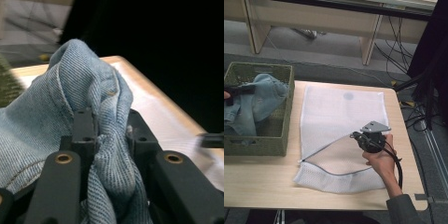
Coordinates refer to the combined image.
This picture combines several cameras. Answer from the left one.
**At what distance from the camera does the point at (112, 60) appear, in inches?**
29 inches

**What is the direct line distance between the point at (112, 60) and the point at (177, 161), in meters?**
0.70 meters

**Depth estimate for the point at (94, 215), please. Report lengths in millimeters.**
71 millimeters

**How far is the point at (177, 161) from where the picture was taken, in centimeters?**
7 centimeters

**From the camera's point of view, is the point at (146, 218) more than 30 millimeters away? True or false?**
true

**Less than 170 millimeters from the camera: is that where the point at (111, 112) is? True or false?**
true

